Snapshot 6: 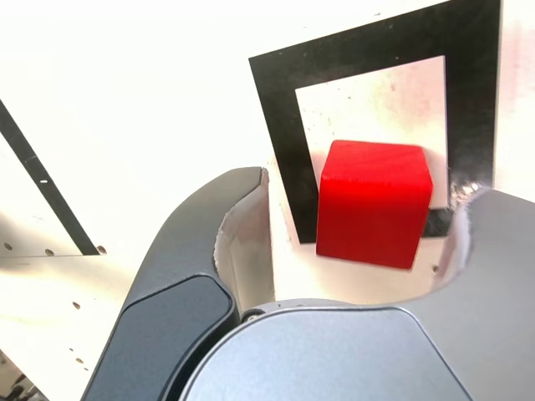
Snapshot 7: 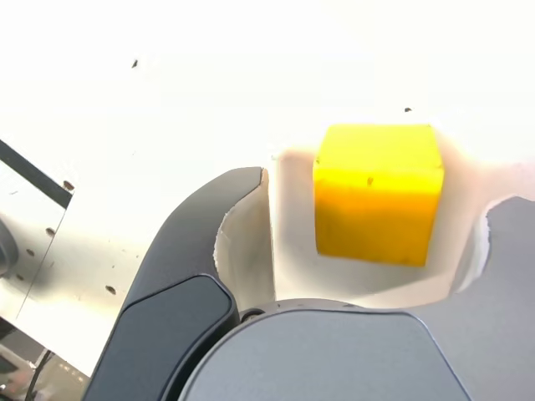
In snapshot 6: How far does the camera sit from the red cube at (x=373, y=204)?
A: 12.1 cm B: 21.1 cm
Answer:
A
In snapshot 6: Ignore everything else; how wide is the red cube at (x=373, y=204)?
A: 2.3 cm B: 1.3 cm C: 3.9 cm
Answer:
C
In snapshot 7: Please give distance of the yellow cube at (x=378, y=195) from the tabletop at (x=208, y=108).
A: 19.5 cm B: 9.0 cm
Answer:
B
